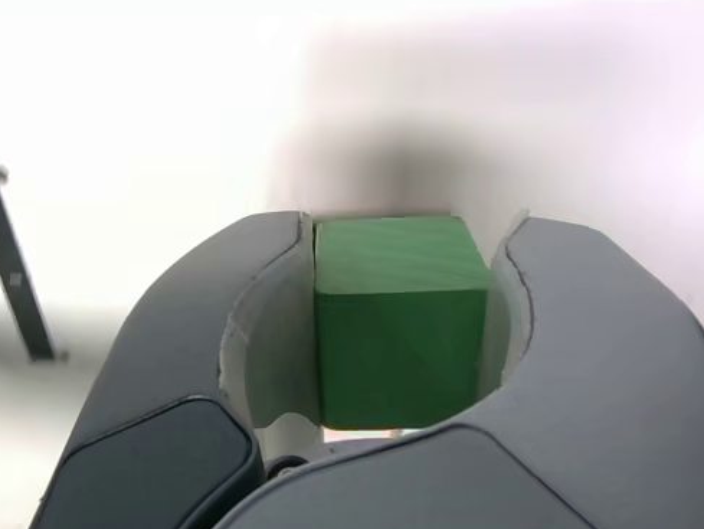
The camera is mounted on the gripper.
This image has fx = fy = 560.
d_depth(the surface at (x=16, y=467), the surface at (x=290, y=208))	10 cm
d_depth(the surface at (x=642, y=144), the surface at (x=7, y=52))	5 cm
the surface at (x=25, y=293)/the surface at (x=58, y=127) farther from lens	The surface at (x=25, y=293)
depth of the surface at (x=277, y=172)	32 cm
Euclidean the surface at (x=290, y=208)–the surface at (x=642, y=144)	20 cm
